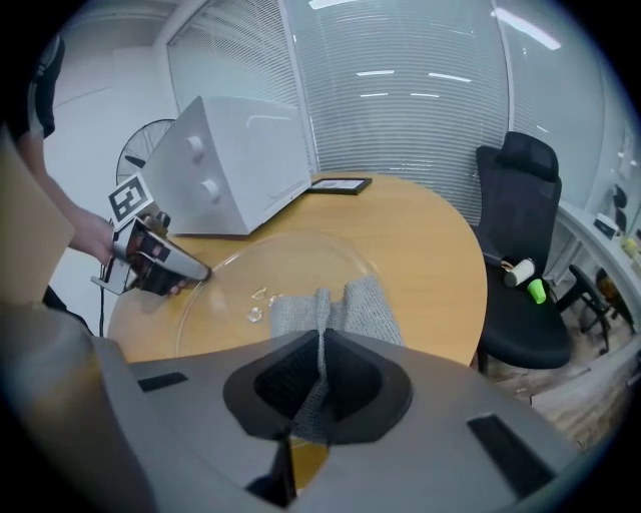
Prompt: Depth reading at the surface at (287,219) in cm?
Response: 32.6 cm, roughly.

Prompt: what's the real distance the surface at (443,274) to the grey cloth at (352,306)
Measure in cm. Not visible? Then just say n/a.
Response: ~12.7 cm

